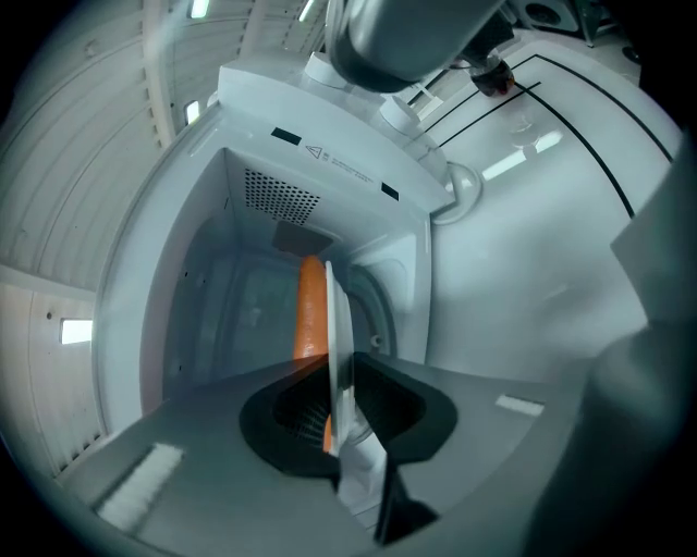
[INFO] the point at x=405, y=199 minus the point at x=481, y=346 depth: 4.3 cm.
[INFO] farther target (the point at x=376, y=157, the point at x=439, y=139): The point at x=439, y=139.
[INFO] the sausage near x=313, y=310 distance to camera: 12.0 cm.
[INFO] depth at the point at x=335, y=242: 19.8 cm.
[INFO] the point at x=479, y=292 range from camera: 13.1 cm.
[INFO] dist the point at x=335, y=242 to the sausage near x=313, y=310: 10.5 cm.
[INFO] range to the point at x=359, y=203: 13.4 cm.
